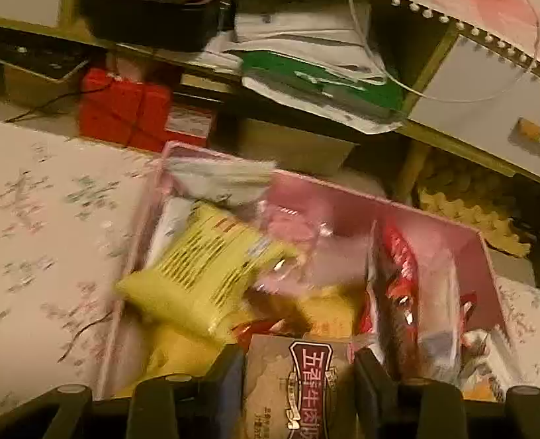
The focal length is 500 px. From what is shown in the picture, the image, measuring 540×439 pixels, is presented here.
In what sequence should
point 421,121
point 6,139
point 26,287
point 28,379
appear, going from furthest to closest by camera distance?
point 421,121 → point 6,139 → point 26,287 → point 28,379

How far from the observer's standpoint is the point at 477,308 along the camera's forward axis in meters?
0.35

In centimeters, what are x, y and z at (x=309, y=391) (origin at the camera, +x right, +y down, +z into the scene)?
(1.1, 5.0, 13.9)

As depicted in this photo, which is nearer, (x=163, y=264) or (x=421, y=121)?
(x=163, y=264)

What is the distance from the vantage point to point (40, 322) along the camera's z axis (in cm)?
25.2

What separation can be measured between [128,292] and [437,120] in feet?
2.11

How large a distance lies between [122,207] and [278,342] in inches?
8.34

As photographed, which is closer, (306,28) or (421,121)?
(306,28)

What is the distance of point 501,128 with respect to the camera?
735 millimetres

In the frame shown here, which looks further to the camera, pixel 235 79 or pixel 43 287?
pixel 235 79

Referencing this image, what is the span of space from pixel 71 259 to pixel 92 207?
45mm

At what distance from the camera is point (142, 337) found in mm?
237

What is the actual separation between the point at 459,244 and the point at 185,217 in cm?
22.4

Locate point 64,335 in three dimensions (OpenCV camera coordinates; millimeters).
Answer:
(-115, 63, 253)

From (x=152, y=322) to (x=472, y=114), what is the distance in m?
0.66

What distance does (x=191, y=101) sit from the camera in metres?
0.76

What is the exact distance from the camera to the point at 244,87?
26.14 inches

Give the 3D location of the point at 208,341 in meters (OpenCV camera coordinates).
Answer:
(-0.029, 0.055, 0.219)

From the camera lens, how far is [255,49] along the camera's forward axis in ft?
2.23

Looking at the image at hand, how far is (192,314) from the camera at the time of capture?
0.718ft

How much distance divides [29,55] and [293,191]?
58.1 centimetres

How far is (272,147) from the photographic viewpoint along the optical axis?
2.809 ft

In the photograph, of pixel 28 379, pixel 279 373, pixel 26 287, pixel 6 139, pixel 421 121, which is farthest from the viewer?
pixel 421 121
